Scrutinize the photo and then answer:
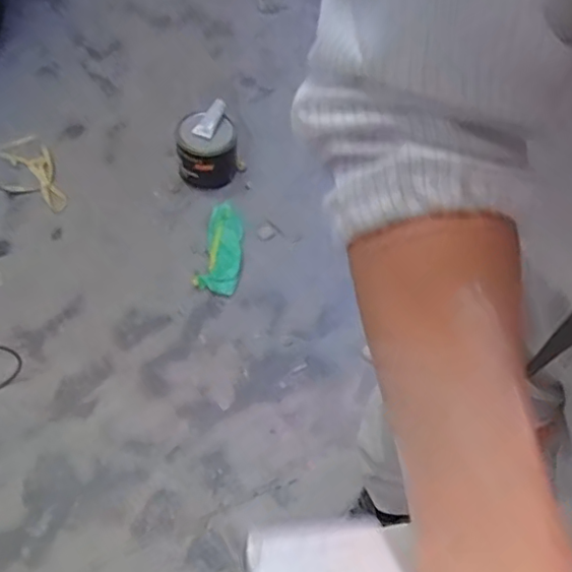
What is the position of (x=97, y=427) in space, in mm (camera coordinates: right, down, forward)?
(-380, 284, 1253)

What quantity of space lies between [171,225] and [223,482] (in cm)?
63.6

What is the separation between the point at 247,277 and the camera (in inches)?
58.70

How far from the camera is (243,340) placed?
142.1cm

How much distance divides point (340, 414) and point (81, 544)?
1.862 feet

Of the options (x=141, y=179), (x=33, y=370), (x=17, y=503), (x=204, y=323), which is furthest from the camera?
(x=141, y=179)

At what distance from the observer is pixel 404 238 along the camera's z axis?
27.3 centimetres

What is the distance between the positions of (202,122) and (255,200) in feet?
0.76

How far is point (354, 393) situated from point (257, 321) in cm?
27.3

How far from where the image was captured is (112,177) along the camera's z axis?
1631 millimetres

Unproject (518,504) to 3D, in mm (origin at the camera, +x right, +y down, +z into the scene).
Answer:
(88, 83, 242)

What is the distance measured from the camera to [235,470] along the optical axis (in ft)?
4.16

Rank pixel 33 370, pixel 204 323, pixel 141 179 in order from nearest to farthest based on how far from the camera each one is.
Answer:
pixel 33 370, pixel 204 323, pixel 141 179

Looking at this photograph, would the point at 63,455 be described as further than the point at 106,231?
No

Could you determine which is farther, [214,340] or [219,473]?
[214,340]

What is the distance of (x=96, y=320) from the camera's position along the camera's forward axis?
1.41 m

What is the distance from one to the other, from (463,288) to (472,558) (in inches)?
4.20

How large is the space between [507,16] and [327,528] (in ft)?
0.79

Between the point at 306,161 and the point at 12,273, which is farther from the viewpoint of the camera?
the point at 306,161

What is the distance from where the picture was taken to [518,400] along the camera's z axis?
0.26 metres

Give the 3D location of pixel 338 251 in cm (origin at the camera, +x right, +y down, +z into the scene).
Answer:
(13.2, -8.6, 160.3)

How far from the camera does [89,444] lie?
1.23 metres

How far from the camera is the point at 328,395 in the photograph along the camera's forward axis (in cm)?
135.8
